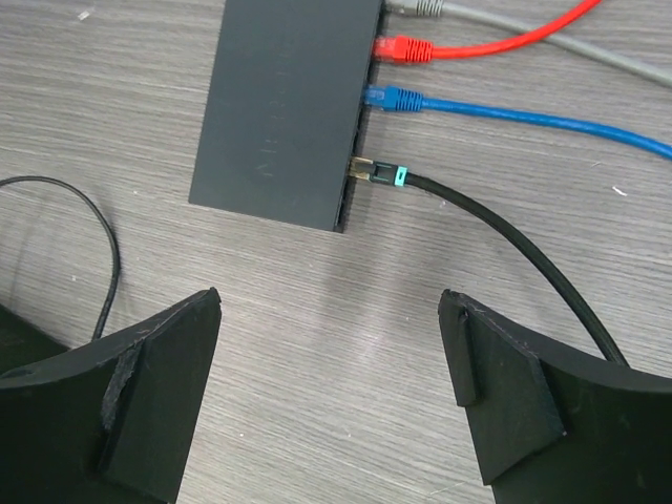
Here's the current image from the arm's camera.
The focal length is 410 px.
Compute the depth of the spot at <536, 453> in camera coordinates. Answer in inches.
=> 3.2 in
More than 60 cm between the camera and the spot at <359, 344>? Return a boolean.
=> false
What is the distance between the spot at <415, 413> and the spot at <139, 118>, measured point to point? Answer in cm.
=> 28.2 cm
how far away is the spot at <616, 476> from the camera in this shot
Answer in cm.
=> 6.2 cm
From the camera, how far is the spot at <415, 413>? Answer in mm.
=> 253 mm
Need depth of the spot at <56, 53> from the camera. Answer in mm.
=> 320 mm
